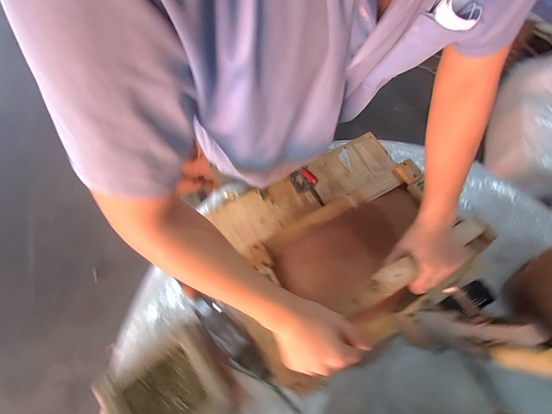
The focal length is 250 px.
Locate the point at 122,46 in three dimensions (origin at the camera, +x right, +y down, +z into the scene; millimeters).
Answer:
(-85, -89, 136)

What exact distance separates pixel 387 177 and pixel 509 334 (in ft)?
1.284

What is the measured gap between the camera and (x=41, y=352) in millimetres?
1169

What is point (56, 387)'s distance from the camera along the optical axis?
1127 millimetres

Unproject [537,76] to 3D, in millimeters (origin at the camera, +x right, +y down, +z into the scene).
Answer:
(1715, -854, 1618)

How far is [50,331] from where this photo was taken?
1.227m

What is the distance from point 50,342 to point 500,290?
5.885 ft

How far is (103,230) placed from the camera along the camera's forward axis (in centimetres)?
146.8

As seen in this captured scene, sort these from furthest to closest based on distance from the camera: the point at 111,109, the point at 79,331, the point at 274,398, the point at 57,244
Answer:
1. the point at 57,244
2. the point at 79,331
3. the point at 274,398
4. the point at 111,109

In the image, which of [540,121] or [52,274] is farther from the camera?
[540,121]

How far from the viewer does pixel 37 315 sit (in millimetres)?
1273

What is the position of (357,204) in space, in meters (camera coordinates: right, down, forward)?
(0.190, -0.007, 0.575)

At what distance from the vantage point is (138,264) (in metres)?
1.450

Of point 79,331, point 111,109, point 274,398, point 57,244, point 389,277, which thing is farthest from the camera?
point 57,244

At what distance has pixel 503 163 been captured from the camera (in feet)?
4.864

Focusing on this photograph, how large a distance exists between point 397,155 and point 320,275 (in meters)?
0.469

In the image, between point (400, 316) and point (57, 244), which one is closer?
point (400, 316)

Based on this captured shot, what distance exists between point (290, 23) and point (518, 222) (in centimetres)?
82.4

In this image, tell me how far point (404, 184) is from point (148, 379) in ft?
2.214

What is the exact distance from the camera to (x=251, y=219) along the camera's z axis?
0.598 meters

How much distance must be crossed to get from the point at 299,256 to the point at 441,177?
301 millimetres

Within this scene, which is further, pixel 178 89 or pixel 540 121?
pixel 540 121

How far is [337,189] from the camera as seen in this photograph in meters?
0.638
